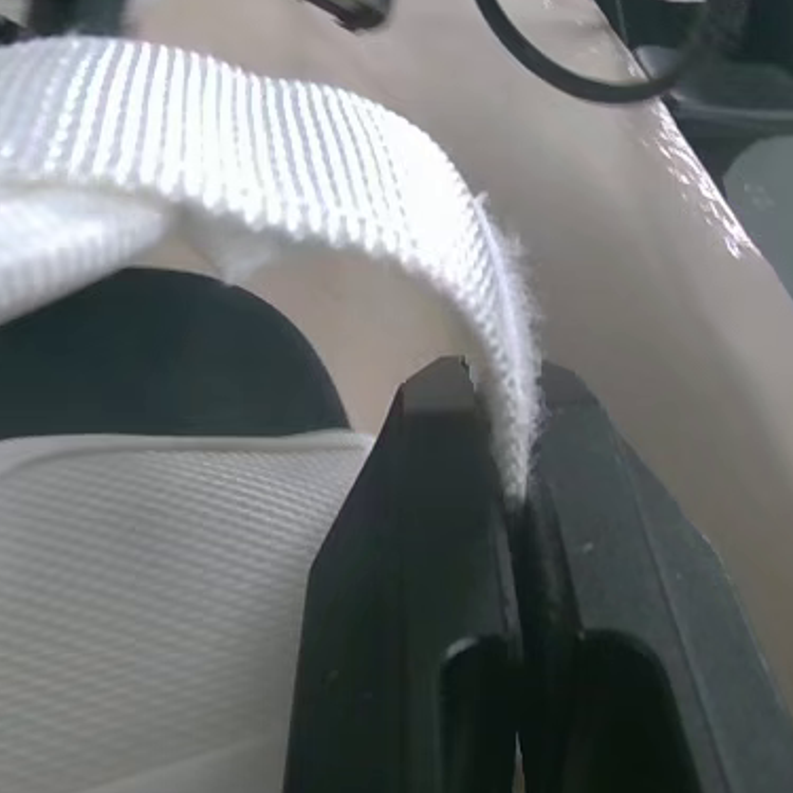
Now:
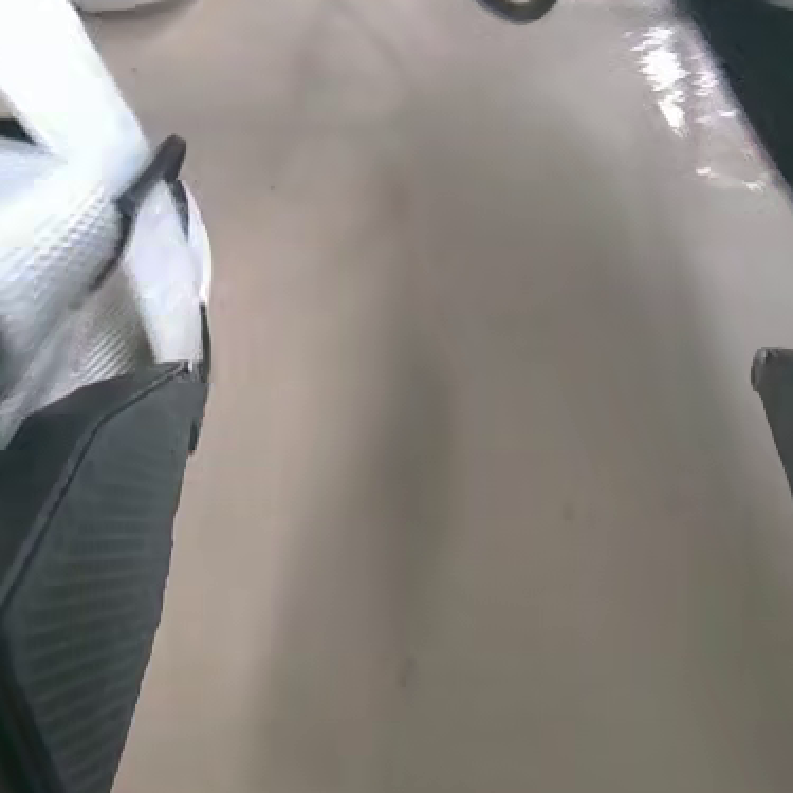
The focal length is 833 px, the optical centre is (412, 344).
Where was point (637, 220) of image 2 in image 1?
[634, 280]
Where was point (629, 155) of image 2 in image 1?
[605, 198]
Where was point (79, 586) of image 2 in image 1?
on the gripper
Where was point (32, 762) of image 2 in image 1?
on the gripper
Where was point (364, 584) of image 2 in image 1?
hidden
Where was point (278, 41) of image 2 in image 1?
[227, 47]
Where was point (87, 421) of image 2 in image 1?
on the gripper
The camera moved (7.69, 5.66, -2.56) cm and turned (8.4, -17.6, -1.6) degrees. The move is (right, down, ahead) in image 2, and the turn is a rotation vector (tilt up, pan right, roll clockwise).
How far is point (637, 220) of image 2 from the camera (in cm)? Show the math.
In image 1: (634, 280)
Lens distortion: small
With the camera's turn undone = (634, 280) rotated by (-8.4, 17.6, 1.6) degrees = (944, 414)
Shift in x = 944 - 637 = 307 px
Pixels from centre = 944 - 412 = 532 px
Depth = (focal length * move right - pixels from centre * move ahead) / shift = (833 * 7.69 - 532 * (-2.56)) / 307 = (6405.77 - (-1361.92)) / 307 = 7767.69 / 307 = 25.3 cm
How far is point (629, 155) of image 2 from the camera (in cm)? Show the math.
In image 1: (605, 198)
Lens distortion: small
With the camera's turn undone = (605, 198) rotated by (-8.4, 17.6, 1.6) degrees = (903, 322)
Shift in x = 903 - 629 = 274 px
Pixels from centre = 903 - 412 = 491 px
Depth = (focal length * move right - pixels from centre * move ahead) / shift = (833 * 7.69 - 491 * (-2.56)) / 274 = (6405.77 - (-1256.96)) / 274 = 7662.73 / 274 = 28.0 cm
